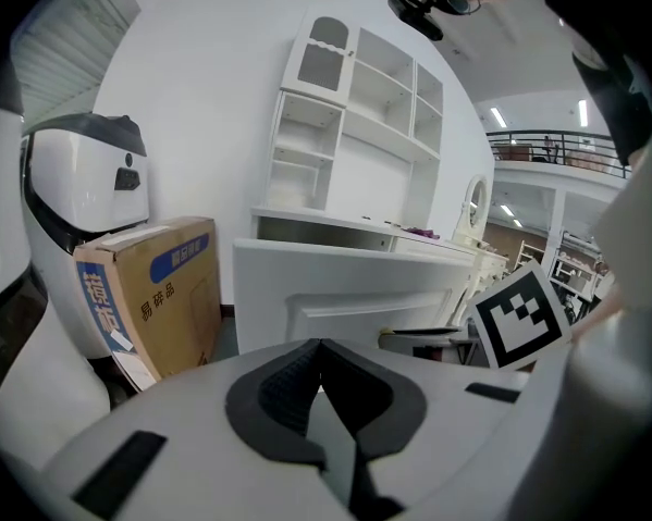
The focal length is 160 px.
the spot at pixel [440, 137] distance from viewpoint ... 79.4 centimeters
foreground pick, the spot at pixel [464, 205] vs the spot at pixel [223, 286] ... the spot at pixel [223, 286]
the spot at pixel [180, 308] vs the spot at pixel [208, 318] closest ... the spot at pixel [180, 308]
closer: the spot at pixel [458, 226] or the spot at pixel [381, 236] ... the spot at pixel [381, 236]
